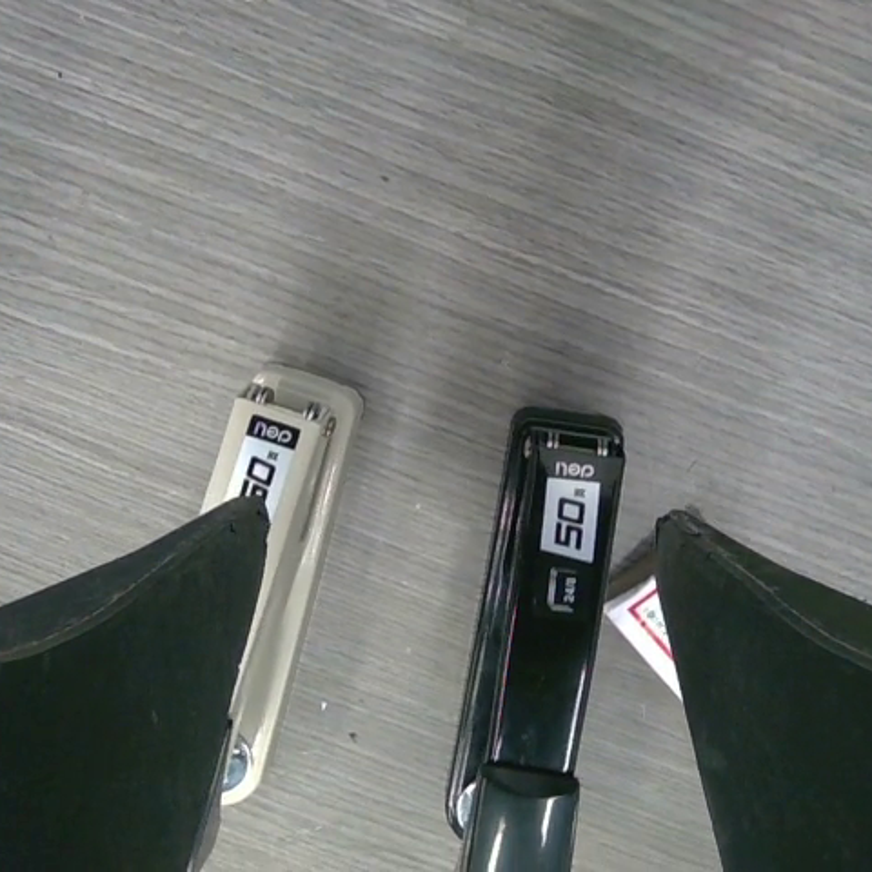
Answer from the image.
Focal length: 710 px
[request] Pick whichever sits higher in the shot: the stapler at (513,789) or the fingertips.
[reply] The fingertips.
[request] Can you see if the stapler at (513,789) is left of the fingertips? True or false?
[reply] False.
